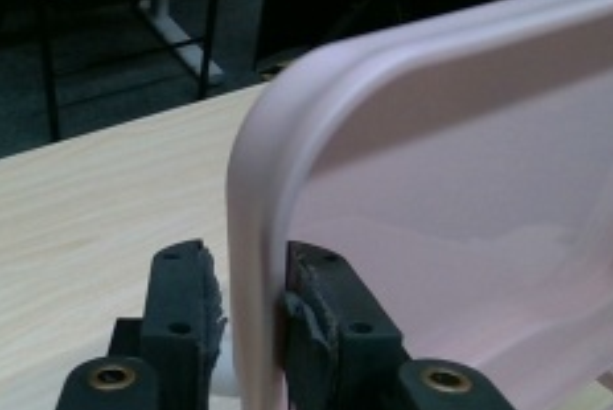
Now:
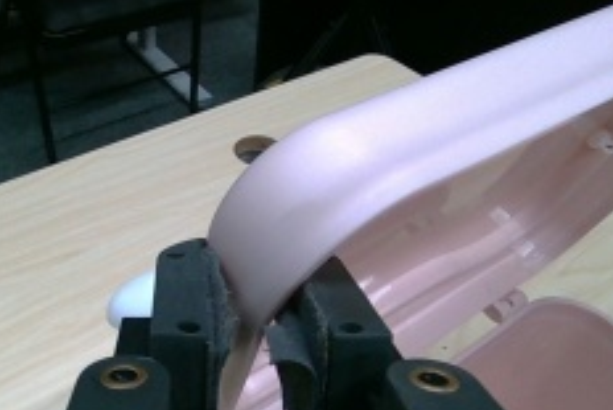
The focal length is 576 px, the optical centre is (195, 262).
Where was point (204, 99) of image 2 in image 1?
[215, 74]
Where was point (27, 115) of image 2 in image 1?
[30, 77]
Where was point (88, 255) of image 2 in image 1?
[100, 244]
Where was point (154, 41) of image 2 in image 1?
[166, 9]
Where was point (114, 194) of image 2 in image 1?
[130, 178]
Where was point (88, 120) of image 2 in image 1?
[93, 87]
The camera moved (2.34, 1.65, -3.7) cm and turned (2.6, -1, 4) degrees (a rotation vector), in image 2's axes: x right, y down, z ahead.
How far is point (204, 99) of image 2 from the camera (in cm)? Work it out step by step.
In image 1: (215, 74)
Lens distortion: small
With the camera's turn undone = (215, 74) rotated by (-2.6, 1, -4) degrees = (213, 101)
Disparity in x = 213 - 204 = 9 px, too small to triangulate
Estimated depth ≈ 175.8 cm
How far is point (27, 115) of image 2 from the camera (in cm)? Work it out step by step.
In image 1: (30, 77)
Lens distortion: small
With the camera's turn undone = (30, 77) rotated by (-2.6, 1, -4) degrees = (32, 118)
Disparity in x = 32 - 27 = 5 px, too small to triangulate
Estimated depth ≈ 169.8 cm
